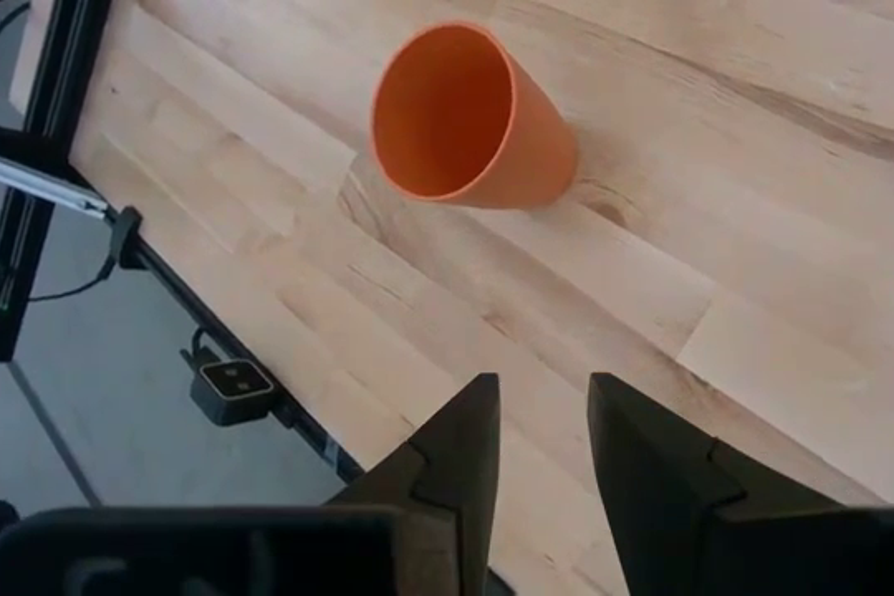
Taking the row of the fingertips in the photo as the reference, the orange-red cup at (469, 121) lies above it.
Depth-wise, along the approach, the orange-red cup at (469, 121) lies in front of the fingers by 22.3cm.
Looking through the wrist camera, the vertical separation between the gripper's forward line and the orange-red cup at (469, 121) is 4.5cm up.
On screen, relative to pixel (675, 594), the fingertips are higher.
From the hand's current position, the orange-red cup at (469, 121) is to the left.
